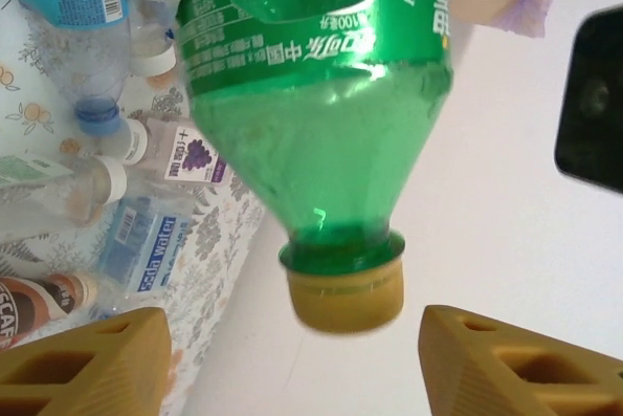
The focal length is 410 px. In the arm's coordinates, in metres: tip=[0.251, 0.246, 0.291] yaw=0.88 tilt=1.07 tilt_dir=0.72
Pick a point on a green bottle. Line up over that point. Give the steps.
Green bottle: at (319, 106)
Going straight down, the gripper lands: left of the picture
Offset right in the picture ≈ 0.017 m
Offset up in the picture ≈ 0.047 m
Picture right, in the arm's axes = (cos(yaw), sin(yaw)) = (cos(0.88), sin(0.88)) = (0.637, 0.771)
Picture up, in the arm's axes = (-sin(yaw), cos(yaw)) = (-0.771, 0.637)
Move = offset right × picture right + offset up × picture up = 0.017 × (0.637, 0.771) + 0.047 × (-0.771, 0.637) = (-0.025, 0.043) m
Goal = tip + move = (0.251, 0.246) + (-0.025, 0.043) = (0.226, 0.289) m
Length of the move = √((-0.025)² + 0.043²) = 0.050 m
Lined up already (within 0.02 m)? 0.050 ≥ 0.02, so no
